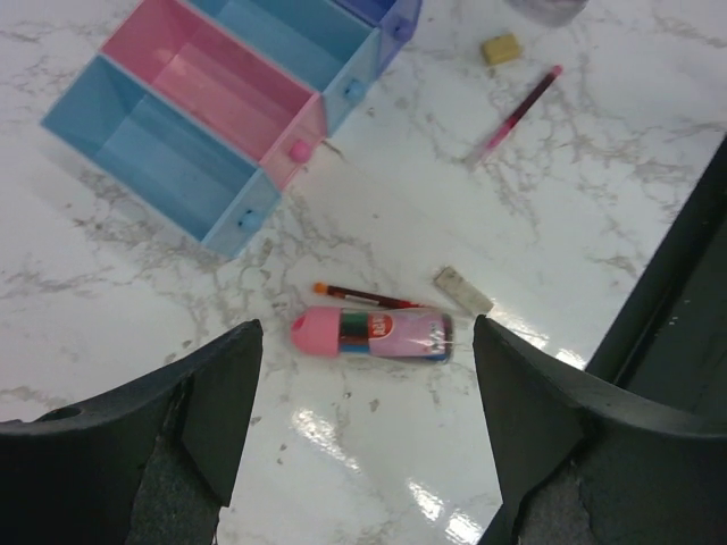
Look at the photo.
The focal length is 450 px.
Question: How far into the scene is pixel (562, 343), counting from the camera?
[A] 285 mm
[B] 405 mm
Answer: B

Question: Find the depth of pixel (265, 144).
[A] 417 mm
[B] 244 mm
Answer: A

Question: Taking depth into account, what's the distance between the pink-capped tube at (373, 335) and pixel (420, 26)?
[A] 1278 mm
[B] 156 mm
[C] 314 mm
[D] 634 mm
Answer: C

